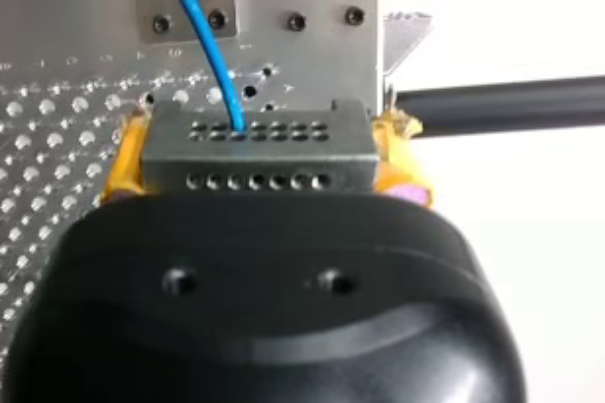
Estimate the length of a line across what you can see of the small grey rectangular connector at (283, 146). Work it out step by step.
Real span ≈ 4.7 cm
Edge pixels: (146, 146), (374, 146)
Span in the image = 374 − 146 = 228 px
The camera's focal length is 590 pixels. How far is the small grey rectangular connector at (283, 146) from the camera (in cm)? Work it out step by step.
Depth = focal length × real span ÷ span in the image = 590 × 4.7 ÷ 228 = 12.2 cm
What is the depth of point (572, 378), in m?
0.456
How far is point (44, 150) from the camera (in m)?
0.363
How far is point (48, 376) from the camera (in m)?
0.075
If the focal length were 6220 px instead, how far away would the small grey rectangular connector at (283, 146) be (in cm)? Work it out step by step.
Depth = focal length × real span ÷ span in the image = 6220 × 4.7 ÷ 228 = 128.2 cm
